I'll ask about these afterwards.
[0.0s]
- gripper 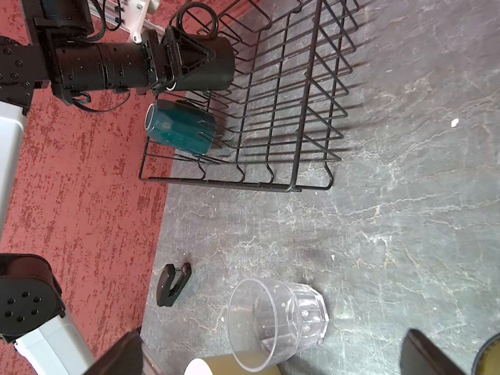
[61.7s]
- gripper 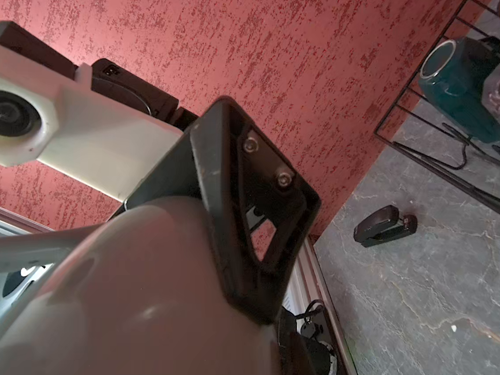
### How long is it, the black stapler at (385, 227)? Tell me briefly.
around 10.3 centimetres

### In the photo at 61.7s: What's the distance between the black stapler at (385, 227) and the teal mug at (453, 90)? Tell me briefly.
Around 20.9 centimetres.

